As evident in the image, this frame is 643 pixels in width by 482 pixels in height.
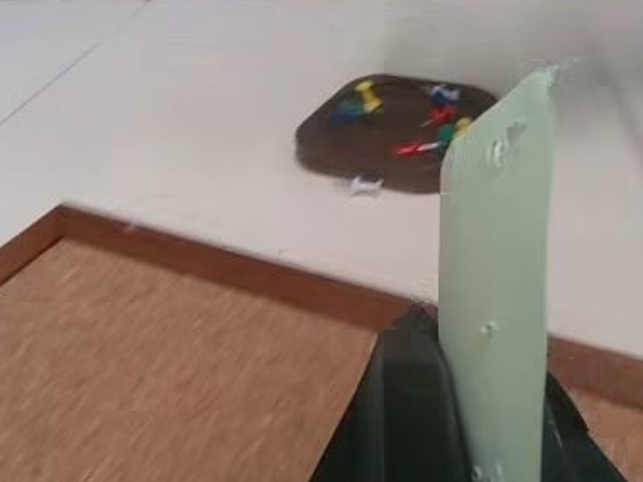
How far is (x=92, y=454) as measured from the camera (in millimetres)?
185

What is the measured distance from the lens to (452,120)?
0.309m

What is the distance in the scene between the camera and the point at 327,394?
19.1 centimetres

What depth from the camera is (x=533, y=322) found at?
0.062 m

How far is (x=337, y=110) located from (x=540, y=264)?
28.0cm

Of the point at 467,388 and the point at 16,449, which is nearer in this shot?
the point at 467,388

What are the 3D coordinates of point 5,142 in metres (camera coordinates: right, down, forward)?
(-0.178, -0.055, 0.398)

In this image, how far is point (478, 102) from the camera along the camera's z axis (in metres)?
0.324

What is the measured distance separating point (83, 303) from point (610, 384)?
174 mm

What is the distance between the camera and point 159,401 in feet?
0.647

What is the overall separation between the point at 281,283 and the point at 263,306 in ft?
0.041

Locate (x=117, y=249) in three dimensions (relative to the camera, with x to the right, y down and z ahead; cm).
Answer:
(-7.7, 0.4, 26.2)

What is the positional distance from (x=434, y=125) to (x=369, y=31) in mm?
178

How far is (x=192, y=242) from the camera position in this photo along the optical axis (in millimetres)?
256

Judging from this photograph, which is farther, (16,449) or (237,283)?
(237,283)

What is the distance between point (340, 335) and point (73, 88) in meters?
0.315

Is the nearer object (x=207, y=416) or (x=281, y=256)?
(x=207, y=416)

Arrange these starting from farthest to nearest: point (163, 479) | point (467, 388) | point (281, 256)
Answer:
point (281, 256), point (163, 479), point (467, 388)

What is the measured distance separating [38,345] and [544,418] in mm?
197

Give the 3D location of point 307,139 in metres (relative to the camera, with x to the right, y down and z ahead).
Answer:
(-0.006, -0.047, 0.320)

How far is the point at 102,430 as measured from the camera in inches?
7.53

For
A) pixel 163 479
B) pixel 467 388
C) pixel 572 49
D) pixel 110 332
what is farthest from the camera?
pixel 572 49

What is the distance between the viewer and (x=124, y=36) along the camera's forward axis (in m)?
0.518
